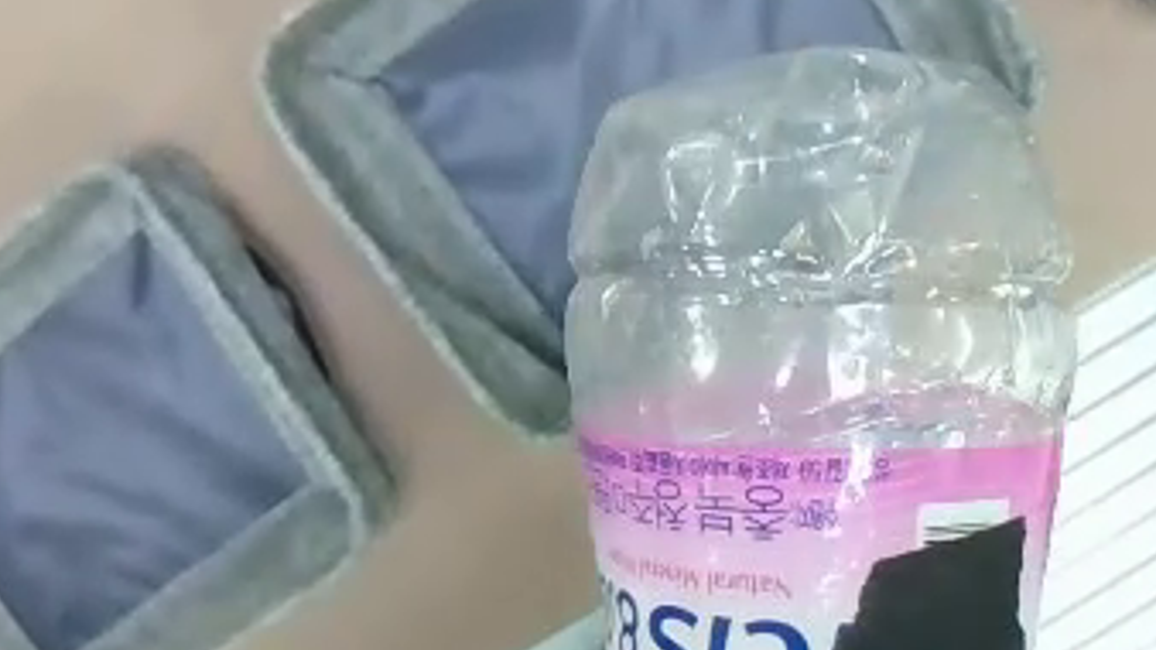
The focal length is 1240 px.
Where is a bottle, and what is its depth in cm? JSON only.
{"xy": [819, 336], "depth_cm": 9.7}
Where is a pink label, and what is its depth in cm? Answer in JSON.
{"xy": [737, 552], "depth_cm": 10.0}
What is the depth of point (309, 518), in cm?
60.5
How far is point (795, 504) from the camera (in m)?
0.098
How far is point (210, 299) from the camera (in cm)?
50.4
